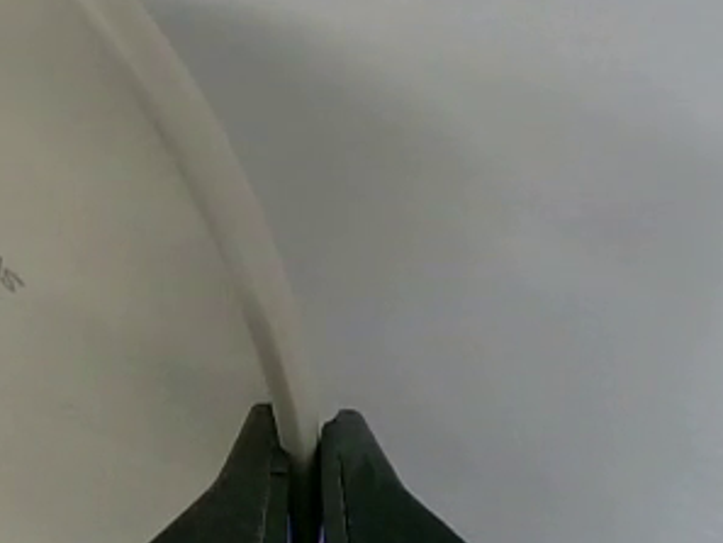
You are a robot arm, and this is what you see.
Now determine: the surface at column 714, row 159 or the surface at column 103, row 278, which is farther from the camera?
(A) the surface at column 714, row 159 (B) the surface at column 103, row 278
(A) the surface at column 714, row 159
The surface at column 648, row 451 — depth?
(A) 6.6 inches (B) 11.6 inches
(B) 11.6 inches
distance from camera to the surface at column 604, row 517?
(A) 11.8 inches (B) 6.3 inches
(A) 11.8 inches
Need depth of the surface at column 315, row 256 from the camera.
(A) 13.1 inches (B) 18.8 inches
(A) 13.1 inches
